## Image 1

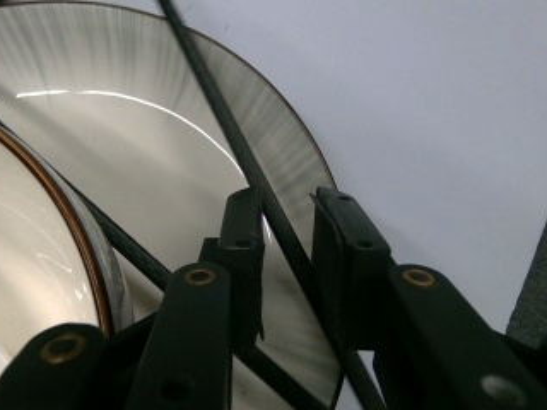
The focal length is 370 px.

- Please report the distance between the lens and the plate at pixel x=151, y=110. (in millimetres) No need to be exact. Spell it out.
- one hundred thirty-six millimetres
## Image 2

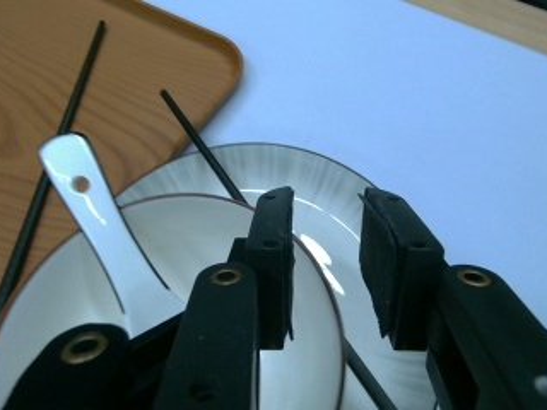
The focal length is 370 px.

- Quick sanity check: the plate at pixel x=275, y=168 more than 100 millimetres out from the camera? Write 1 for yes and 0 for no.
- 1
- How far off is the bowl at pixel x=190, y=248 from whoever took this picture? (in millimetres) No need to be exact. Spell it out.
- one hundred seventy-one millimetres
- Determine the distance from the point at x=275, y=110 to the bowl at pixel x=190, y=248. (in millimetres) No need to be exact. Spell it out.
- one hundred thirty millimetres
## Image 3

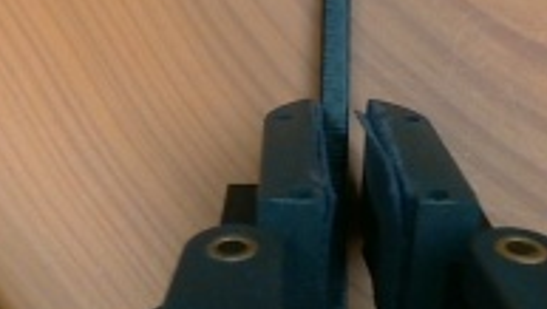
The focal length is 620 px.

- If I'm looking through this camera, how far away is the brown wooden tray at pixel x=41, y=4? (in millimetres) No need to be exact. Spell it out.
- one hundred fourteen millimetres
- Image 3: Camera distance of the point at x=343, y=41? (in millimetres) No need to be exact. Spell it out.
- one hundred fifteen millimetres
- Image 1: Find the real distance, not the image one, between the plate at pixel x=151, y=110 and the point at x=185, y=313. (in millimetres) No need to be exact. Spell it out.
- ninety-seven millimetres
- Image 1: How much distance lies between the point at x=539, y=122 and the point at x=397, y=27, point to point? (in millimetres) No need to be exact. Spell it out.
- seventy-six millimetres
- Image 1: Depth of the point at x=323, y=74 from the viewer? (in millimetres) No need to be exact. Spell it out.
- one hundred sixty-three millimetres
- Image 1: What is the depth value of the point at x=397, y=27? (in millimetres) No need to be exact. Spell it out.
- one hundred seventy-three millimetres
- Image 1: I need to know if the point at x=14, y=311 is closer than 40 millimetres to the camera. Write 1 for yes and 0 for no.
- 0
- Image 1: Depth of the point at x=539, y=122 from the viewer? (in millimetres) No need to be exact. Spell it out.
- one hundred seventy-two millimetres
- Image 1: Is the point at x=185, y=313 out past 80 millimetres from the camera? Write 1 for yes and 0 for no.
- 0
